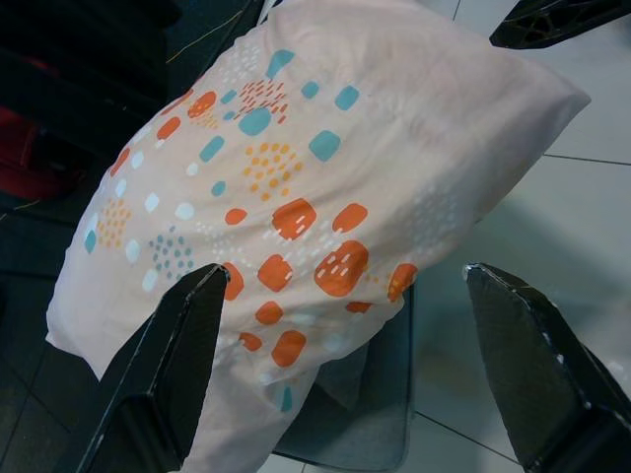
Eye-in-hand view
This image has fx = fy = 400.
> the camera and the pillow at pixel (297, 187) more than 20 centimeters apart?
yes
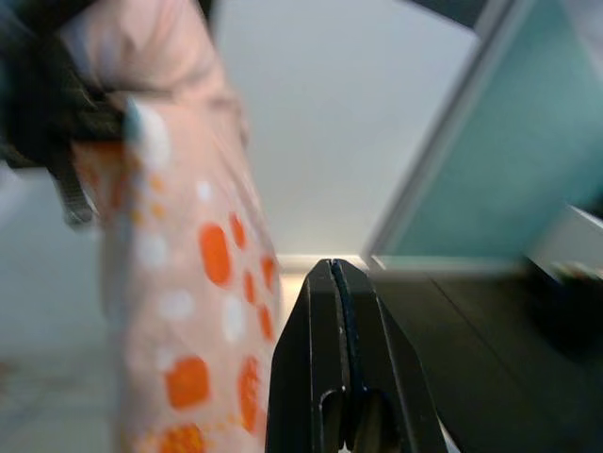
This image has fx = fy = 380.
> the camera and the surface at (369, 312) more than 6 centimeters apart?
yes
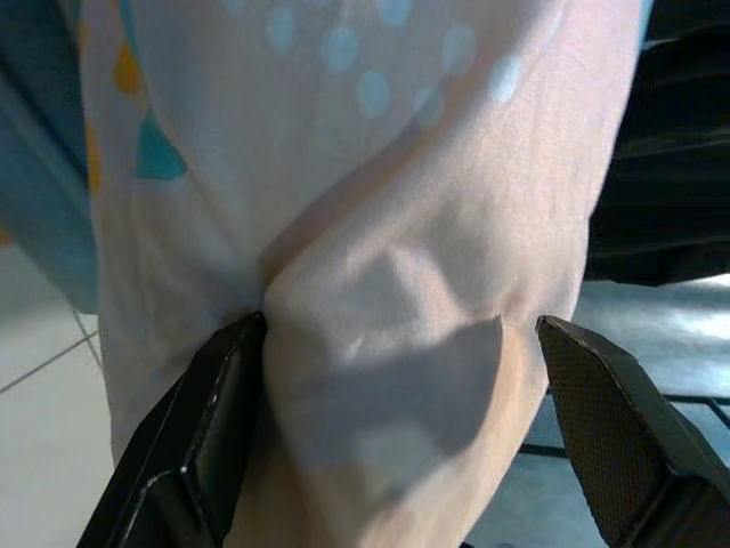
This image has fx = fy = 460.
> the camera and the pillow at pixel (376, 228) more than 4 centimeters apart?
yes
